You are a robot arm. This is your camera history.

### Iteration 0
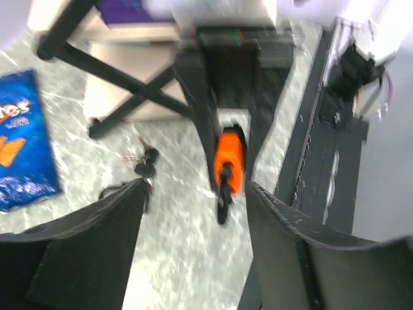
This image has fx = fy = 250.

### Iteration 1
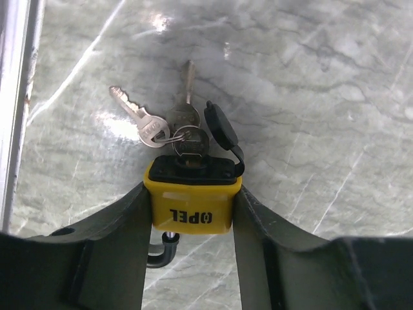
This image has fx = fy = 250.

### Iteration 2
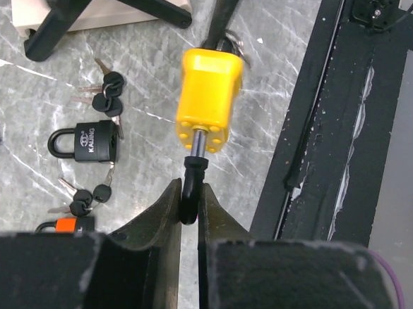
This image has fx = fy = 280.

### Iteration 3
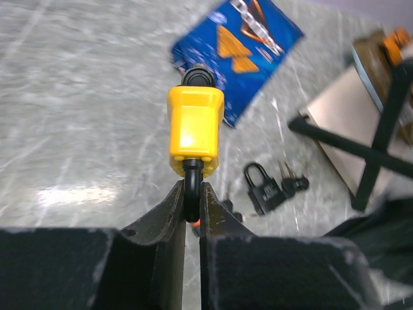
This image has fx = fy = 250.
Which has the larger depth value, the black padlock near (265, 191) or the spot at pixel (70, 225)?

the black padlock near (265, 191)

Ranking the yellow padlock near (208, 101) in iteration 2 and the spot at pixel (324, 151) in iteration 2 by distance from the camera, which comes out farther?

the spot at pixel (324, 151) in iteration 2

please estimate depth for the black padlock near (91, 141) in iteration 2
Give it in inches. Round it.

about 14 inches

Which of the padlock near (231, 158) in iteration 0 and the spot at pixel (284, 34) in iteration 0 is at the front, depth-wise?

the spot at pixel (284, 34) in iteration 0

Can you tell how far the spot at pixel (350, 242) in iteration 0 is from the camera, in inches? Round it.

about 3 inches

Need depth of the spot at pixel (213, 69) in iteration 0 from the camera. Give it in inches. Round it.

about 7 inches

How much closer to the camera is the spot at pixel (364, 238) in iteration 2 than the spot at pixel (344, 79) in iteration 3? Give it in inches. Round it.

8 inches

